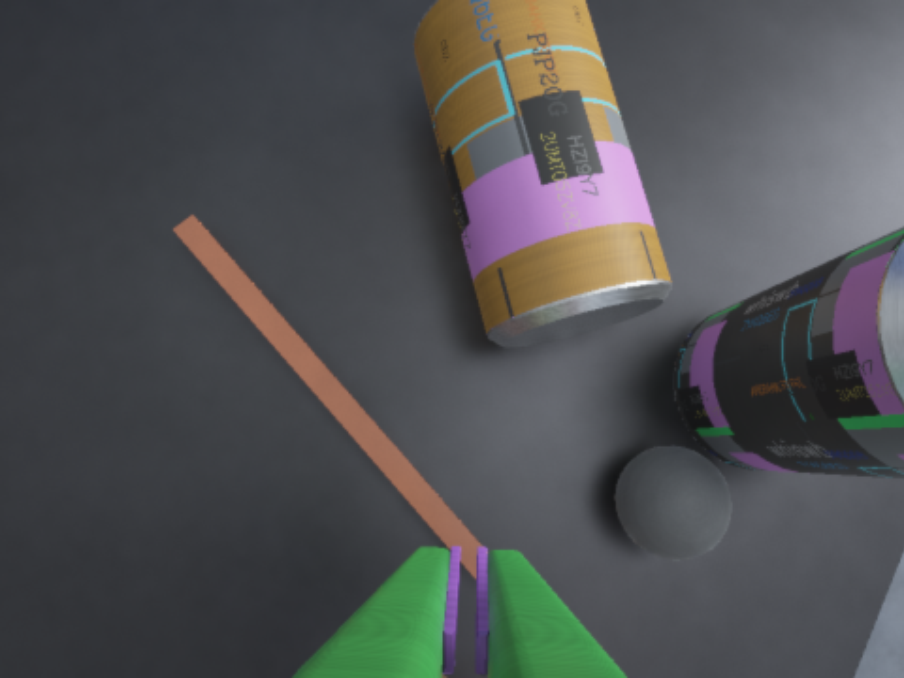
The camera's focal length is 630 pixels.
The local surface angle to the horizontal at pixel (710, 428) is 90°.
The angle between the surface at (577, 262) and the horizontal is 11°.
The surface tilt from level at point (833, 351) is 90°.
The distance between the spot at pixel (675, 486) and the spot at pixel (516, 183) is 11.3 centimeters.
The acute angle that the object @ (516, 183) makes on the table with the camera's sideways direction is 76°.
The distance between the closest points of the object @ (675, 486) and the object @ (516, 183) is 4.9 centimeters.
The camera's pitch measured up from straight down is 10°.
